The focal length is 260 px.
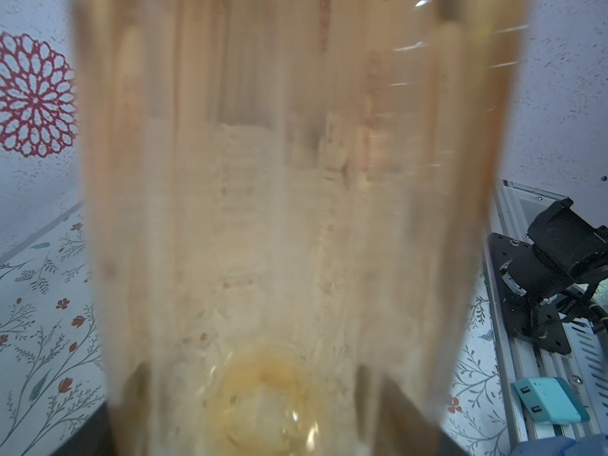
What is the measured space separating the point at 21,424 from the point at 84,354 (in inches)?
3.00

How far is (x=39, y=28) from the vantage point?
0.310 meters

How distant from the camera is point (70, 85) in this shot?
1.216 feet

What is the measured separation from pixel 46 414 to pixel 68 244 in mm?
237

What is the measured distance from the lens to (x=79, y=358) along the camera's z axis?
27.4 cm

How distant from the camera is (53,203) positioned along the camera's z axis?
0.400 metres

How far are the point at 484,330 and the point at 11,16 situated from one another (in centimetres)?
77.1

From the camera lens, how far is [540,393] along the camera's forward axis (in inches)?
13.43

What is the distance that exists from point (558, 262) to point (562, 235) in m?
0.036

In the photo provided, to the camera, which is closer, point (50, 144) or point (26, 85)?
point (26, 85)

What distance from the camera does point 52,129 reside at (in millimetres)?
365

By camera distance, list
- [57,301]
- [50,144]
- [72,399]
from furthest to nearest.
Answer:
[50,144] → [57,301] → [72,399]

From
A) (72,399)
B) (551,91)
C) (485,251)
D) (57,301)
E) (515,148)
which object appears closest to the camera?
(72,399)

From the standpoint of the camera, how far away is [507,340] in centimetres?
41.0

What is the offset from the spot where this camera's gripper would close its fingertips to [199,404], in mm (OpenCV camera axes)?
(-88, 113, 145)

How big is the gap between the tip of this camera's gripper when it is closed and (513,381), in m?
0.412

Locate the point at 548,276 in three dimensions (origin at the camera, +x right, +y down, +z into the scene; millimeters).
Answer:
(344, 66, 430)

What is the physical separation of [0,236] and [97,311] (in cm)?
22.5

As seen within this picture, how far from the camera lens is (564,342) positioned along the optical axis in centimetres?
41.4

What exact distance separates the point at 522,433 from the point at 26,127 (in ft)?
2.492

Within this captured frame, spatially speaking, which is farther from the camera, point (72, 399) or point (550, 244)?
point (550, 244)

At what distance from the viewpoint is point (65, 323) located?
0.963 feet

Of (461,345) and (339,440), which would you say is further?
(461,345)

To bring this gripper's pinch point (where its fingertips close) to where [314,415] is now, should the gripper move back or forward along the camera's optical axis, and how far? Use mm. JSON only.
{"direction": "back", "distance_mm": 27}

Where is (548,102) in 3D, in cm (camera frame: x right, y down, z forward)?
(48.8, -24.0, 60.6)

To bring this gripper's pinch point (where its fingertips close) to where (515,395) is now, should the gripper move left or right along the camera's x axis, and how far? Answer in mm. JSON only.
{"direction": "right", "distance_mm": 267}

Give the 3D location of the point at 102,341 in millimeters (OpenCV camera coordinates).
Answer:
(-255, 135, 286)
